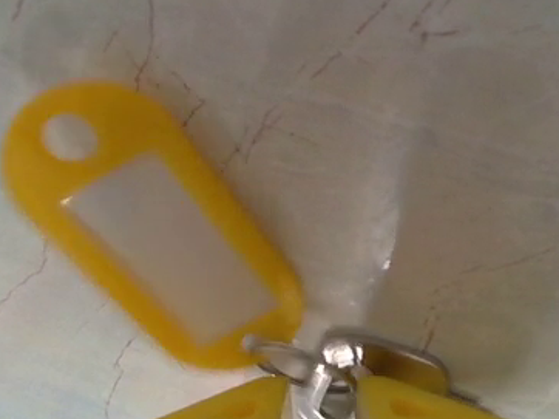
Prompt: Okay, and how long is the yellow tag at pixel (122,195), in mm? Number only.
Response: 46

